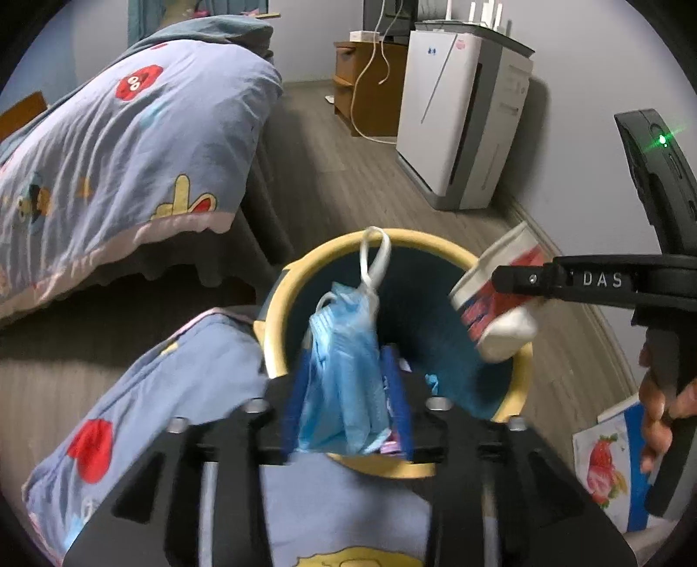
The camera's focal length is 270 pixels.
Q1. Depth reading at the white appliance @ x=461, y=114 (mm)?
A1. approximately 551 mm

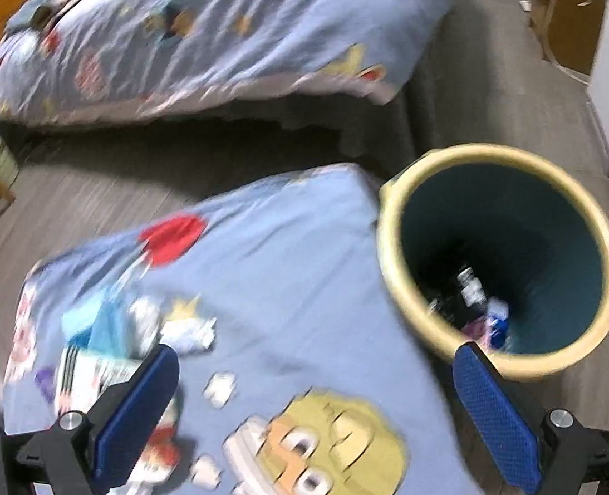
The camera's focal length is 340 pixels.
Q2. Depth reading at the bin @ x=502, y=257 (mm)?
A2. approximately 439 mm

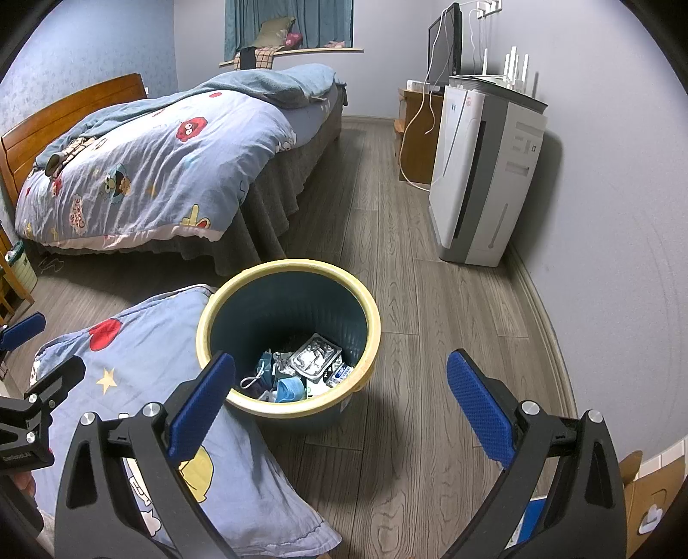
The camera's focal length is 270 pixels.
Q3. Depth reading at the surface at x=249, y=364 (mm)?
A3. approximately 460 mm

